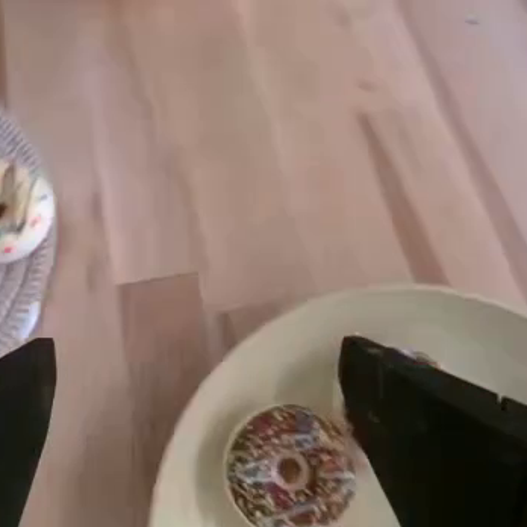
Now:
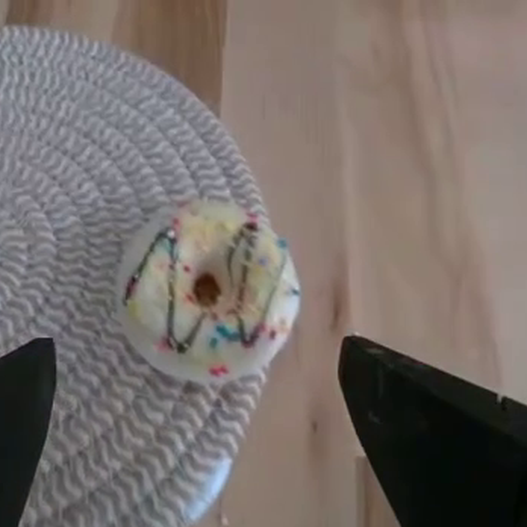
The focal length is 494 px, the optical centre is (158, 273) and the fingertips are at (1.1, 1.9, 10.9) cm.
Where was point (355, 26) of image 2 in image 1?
[89, 25]
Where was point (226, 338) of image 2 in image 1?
[6, 231]
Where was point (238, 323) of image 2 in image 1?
[12, 221]
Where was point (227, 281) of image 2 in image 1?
[3, 202]
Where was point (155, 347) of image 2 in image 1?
out of view
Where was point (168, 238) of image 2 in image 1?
out of view
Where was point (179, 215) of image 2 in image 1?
out of view
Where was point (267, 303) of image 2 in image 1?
[25, 207]
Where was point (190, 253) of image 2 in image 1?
out of view
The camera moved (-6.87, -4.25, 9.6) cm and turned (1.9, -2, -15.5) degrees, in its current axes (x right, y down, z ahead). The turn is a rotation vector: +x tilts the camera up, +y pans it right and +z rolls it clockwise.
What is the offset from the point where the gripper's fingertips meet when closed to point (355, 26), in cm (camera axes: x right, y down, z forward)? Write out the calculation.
Match in image 1: (89, 25)
Lens distortion: small
Corrected for the turn = (89, 25) rotated by (-1.9, 2, 15.5) degrees = (173, 39)
Shift in x = 173 − 355 = -182 px
Pixels from centre = 173 − 158 = 15 px
Depth = (focal length × move right − pixels from centre × move ahead) / shift = (494 × (-6.87) − 15 × 9.6) / (-182) = (-3393.78 − 144) / (-182) = -3537.78 / (-182) = 19.4 cm
Right of the camera = (x − centre x) × depth / focal length = (355 − 158) × 19.4 / 494 = 7.7 cm
Down from the camera = (y − centre y) × depth / focal length = (26 − 273) × 19.4 / 494 = -9.7 cm
Offset = (right, down, depth) − fingertips = (7.7, -9.7, 19.4) − (1.1, 1.9, 10.9) = (6.6, -11.6, 8.5) cm
Between the fingers? no
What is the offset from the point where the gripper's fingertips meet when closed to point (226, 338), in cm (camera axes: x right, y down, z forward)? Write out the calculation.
Match in image 1: (6, 231)
Lens distortion: small
Corrected for the turn = (6, 231) rotated by (-1.9, 2, 15.5) degrees = (39, 211)
Shift in x = 39 − 226 = -187 px
Pixels from centre = 39 − 158 = -119 px
Depth = (focal length × move right − pixels from centre × move ahead) / shift = (494 × (-6.87) − (-119) × 9.6) / (-187) = (-3393.78 − (-1142.4)) / (-187) = -2251.38 / (-187) = 12.0 cm
Right of the camera = (x − centre x) × depth / focal length = (226 − 158) × 12.0 / 494 = 1.7 cm
Down from the camera = (y − centre y) × depth / focal length = (338 − 273) × 12.0 / 494 = 1.6 cm
Offset = (right, down, depth) − fingertips = (1.7, 1.6, 12.0) − (1.1, 1.9, 10.9) = (0.6, -0.3, 1.1) cm
Between the fingers? maybe
